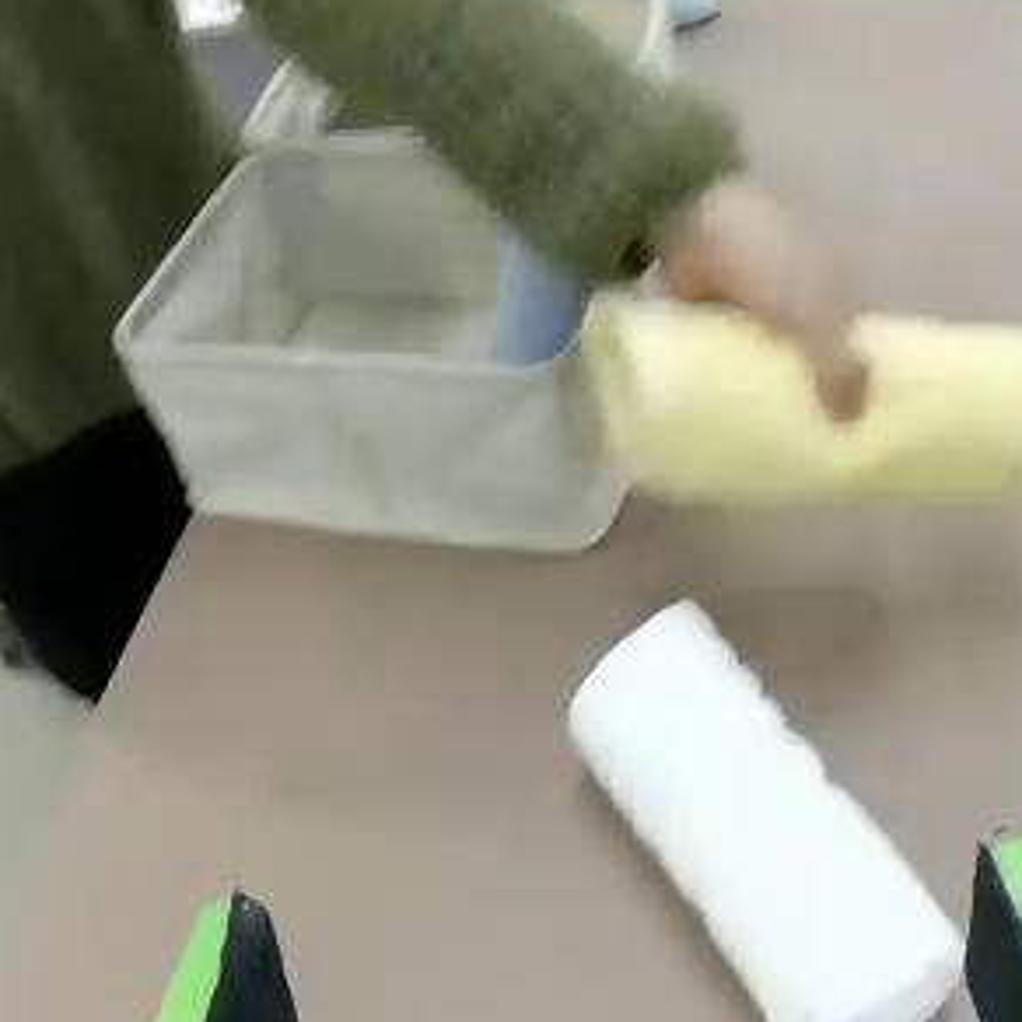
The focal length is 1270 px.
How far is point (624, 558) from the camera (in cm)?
72.0
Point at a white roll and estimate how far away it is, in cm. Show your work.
Position in the image: (761, 824)
Endpoints: (683, 896), (837, 786)
Span in pixels = sqrt((837 - 683)**2 + (896 - 786)**2) = 189 px
Real span ~ 8.2 cm
Distance from the camera = focal length * real span / span in pixels = 1270 * 8.2 / 189 = 55.1 cm
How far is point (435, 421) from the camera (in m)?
0.680
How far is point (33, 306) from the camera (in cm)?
81.5
